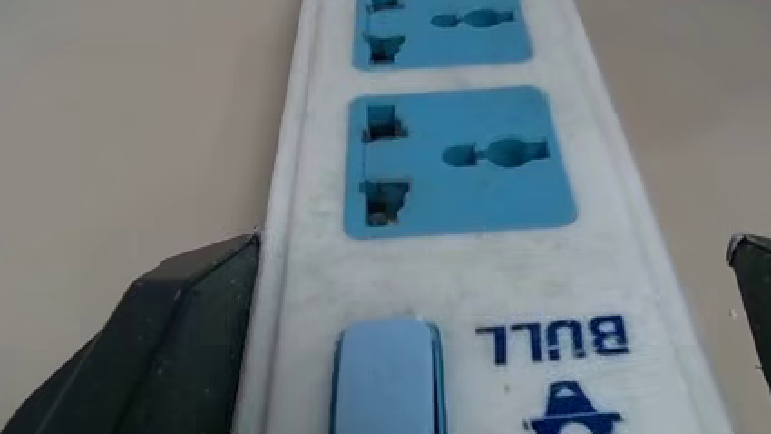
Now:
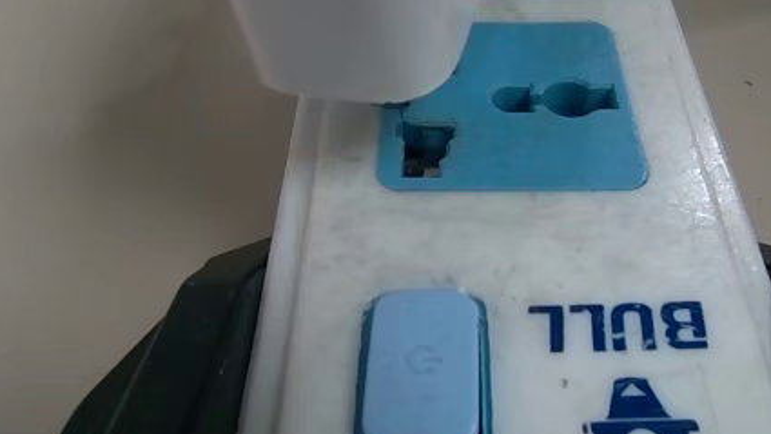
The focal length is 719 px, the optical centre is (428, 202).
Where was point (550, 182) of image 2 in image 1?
moved
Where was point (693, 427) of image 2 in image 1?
moved
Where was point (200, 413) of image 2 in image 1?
on the gripper
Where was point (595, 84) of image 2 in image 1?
moved
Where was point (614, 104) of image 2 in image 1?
moved
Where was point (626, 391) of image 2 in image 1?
moved
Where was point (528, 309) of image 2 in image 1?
moved
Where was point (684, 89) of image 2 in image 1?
moved
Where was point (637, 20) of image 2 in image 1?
moved
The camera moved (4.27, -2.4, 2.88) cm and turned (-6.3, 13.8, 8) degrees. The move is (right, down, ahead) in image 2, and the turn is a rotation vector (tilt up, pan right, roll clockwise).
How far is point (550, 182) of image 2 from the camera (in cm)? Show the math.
In image 1: it moved, so can't triangulate
Estimated depth ≈ 8.1 cm
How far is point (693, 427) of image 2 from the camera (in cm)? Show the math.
In image 1: it moved, so can't triangulate
Estimated depth ≈ 6.5 cm
